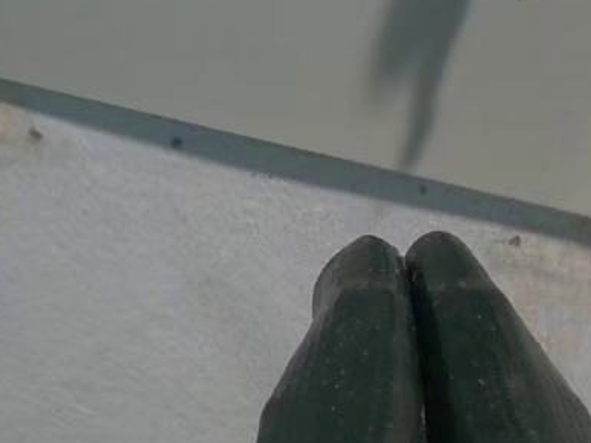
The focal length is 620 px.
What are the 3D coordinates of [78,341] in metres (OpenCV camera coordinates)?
(-0.087, 0.048, 0.255)

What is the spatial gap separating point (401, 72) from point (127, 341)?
0.151 metres

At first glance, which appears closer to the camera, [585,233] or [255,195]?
[585,233]

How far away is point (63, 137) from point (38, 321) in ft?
0.273

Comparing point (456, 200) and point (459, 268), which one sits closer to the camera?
point (459, 268)

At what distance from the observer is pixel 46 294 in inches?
9.79

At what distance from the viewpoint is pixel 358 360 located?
6.5 cm

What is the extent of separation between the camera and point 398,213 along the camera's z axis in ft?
0.632

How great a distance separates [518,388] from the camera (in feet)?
0.202

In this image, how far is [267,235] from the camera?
210 millimetres

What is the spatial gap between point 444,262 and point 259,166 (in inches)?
4.84

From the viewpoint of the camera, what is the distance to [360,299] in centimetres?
7.4

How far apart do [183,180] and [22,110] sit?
0.197ft

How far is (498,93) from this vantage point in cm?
16.6

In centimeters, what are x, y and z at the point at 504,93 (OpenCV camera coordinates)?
(5.8, -3.5, 16.6)

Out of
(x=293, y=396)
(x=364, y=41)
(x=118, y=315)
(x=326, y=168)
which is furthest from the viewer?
(x=118, y=315)

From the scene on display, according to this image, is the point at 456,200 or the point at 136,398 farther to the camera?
the point at 136,398

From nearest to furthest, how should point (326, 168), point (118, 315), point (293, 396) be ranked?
1. point (293, 396)
2. point (326, 168)
3. point (118, 315)

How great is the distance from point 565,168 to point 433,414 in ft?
0.424

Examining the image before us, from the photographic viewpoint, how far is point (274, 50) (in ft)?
0.591

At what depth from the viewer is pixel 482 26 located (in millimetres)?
160

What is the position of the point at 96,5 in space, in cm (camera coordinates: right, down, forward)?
(-5.9, -6.5, 19.0)
